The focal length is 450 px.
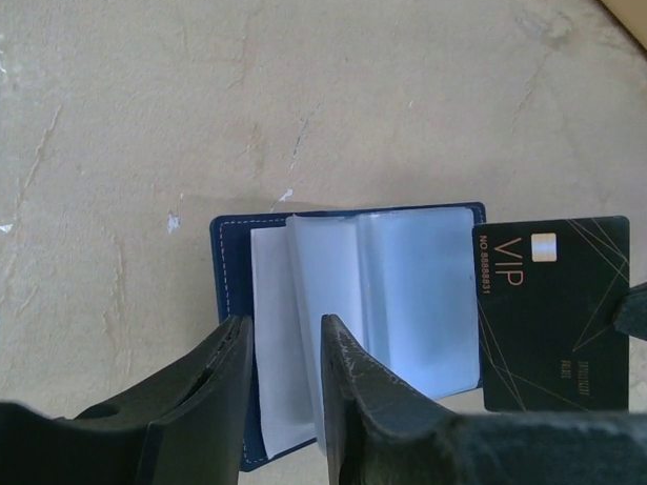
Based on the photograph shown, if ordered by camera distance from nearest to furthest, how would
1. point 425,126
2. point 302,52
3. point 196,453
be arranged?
point 196,453, point 302,52, point 425,126

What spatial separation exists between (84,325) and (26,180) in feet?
0.206

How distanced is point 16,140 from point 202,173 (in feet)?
0.241

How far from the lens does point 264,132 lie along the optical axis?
8.39 inches

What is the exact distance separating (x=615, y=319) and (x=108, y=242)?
0.200 meters

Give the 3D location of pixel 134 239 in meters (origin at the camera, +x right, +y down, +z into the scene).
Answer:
(-0.081, -0.001, 0.190)

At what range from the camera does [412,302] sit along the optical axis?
0.739 ft

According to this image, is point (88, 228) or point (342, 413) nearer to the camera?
point (342, 413)

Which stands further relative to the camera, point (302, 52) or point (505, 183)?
point (505, 183)

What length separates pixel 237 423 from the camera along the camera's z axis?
0.113 meters

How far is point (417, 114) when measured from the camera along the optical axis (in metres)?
0.245

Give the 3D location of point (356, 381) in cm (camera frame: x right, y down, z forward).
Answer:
(0.6, 2.7, 8.8)

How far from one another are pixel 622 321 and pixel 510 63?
0.170 m

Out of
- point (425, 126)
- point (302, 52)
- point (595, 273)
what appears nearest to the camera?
point (595, 273)

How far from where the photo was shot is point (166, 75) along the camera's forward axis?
0.197m

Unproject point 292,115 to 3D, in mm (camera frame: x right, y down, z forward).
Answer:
(-15, -61, 219)

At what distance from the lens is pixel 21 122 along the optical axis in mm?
176

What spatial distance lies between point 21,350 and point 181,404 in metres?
0.139

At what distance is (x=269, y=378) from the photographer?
181 mm

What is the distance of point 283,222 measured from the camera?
0.195 metres

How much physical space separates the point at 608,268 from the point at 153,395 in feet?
0.535

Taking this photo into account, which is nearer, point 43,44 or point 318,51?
point 43,44

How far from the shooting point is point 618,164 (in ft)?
0.992
